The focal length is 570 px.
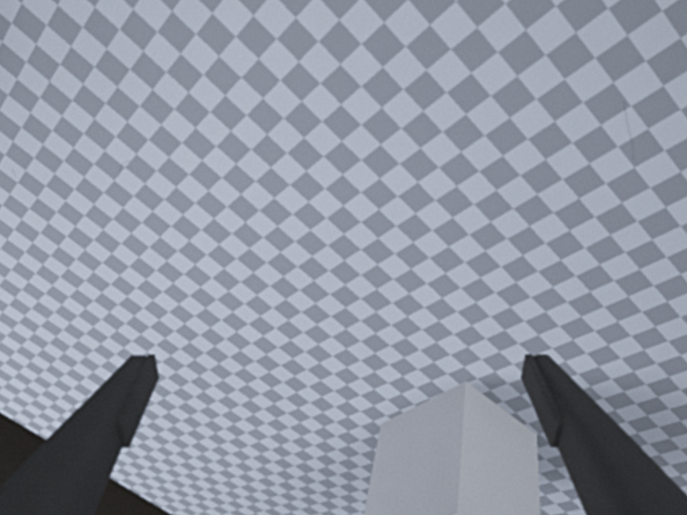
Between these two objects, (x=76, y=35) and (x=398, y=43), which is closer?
(x=398, y=43)

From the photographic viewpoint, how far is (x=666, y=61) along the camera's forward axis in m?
0.207

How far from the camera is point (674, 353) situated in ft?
0.968

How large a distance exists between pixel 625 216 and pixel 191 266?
0.746ft

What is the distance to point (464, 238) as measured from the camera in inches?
10.90

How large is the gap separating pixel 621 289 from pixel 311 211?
0.155 m

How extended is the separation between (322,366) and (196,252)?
0.109m

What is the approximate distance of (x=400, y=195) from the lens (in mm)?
269

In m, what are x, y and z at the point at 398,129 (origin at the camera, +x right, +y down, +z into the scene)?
(0.024, -0.056, 0.247)

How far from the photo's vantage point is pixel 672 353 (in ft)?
0.968

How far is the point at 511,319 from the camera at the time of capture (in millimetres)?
304

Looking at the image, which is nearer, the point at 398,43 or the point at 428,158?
the point at 398,43

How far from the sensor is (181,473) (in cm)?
50.3

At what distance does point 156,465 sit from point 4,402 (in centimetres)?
13.8

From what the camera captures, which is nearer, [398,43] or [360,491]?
[398,43]

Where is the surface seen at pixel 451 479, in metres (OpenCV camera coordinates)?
(0.056, 0.116, 0.300)

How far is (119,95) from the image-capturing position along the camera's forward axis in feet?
0.875

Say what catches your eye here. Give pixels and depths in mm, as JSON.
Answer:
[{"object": "box", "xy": [455, 487], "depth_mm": 294}]
